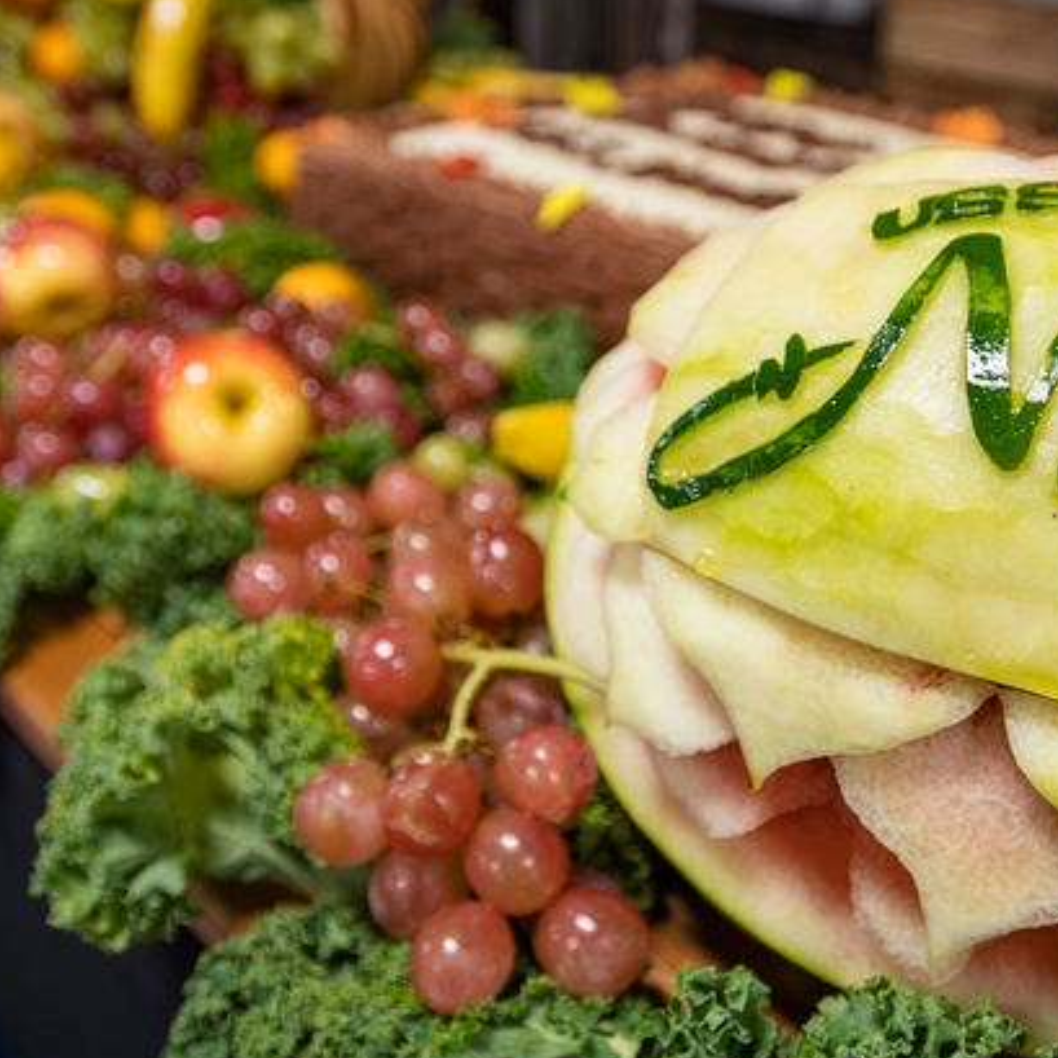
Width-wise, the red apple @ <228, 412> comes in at 0.07 metres.
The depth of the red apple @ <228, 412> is 0.67 metres.
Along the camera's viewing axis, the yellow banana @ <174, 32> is 1.02 metres out.
